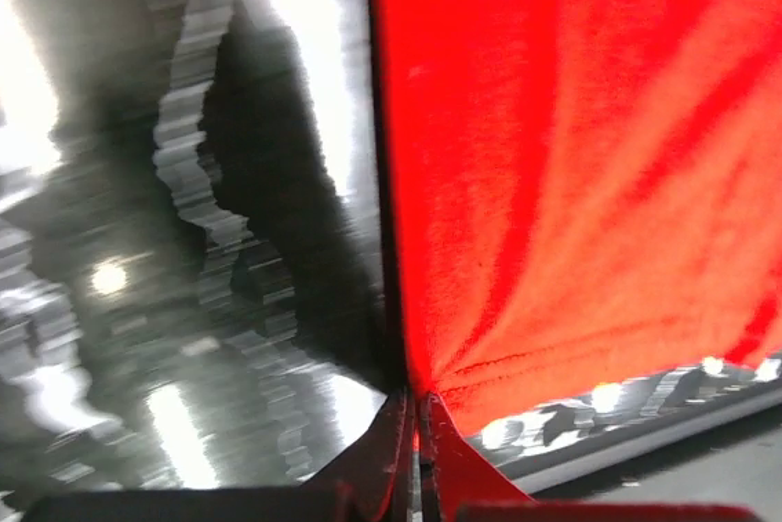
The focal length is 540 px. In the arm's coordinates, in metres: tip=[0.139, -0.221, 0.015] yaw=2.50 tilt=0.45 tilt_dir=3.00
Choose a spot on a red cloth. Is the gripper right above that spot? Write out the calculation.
Red cloth: pixel (630, 177)
Going straight down, the gripper lands at: (413, 395)
Gap right in the picture ≈ 0.058 m
Gap up in the picture ≈ 0.056 m
Picture right, in the arm's axes = (cos(yaw), sin(yaw)) = (cos(2.50), sin(2.50)) = (-0.801, 0.598)
Picture up, in the arm's axes = (-sin(yaw), cos(yaw)) = (-0.598, -0.801)
Move = gap right * picture right + gap up * picture up = 0.058 * (-0.801, 0.598) + 0.056 * (-0.598, -0.801) = (-0.080, -0.010) m
New position = tip + move = (0.139, -0.221) + (-0.080, -0.010) = (0.059, -0.231) m
Distance to move = sqrt((-0.080)^2 + (-0.010)^2) = 0.081 m
Lined up (within 0.02 m)? 0.081 >= 0.02, so no
